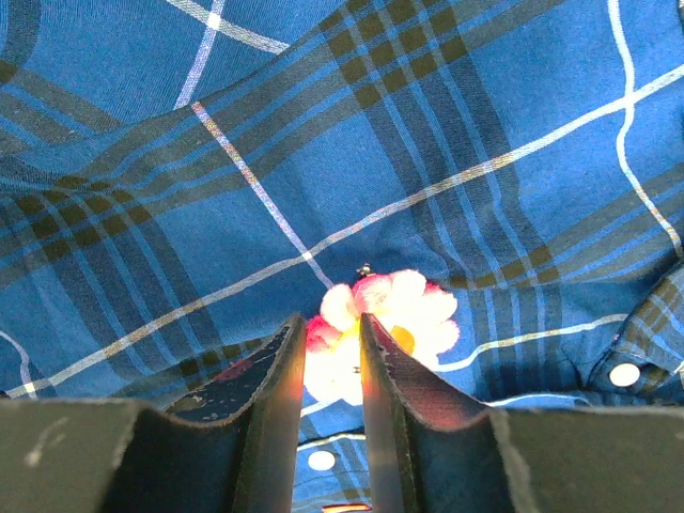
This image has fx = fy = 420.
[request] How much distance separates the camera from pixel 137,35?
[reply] about 4.5in
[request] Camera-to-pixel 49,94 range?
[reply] about 4.5in
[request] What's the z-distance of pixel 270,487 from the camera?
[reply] about 2.9in
